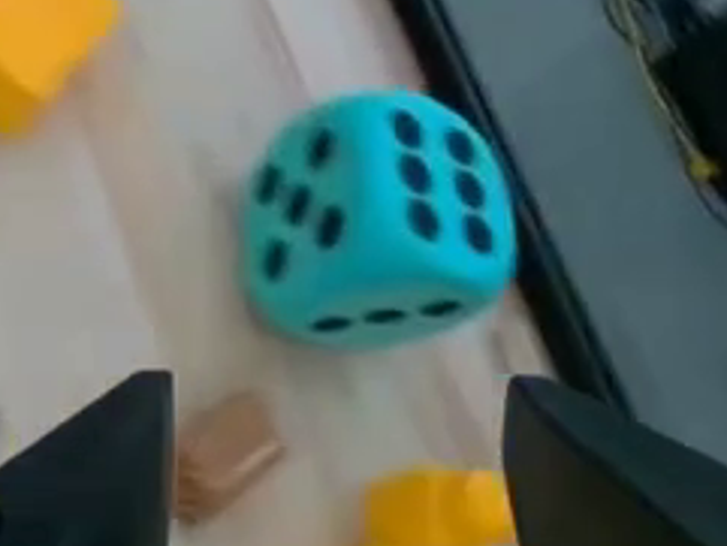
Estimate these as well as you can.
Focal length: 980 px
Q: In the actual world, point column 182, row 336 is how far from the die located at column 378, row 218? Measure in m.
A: 0.087 metres
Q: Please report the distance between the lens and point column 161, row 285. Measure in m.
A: 0.371 metres
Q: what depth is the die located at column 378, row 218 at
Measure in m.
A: 0.351 metres
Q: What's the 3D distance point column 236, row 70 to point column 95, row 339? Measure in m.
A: 0.161 metres
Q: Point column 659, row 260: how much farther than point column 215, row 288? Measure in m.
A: 2.164 metres
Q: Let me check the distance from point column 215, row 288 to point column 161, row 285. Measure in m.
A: 0.026 metres
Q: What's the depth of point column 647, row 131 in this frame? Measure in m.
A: 2.797 metres
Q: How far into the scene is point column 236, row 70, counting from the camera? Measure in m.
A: 0.446 metres
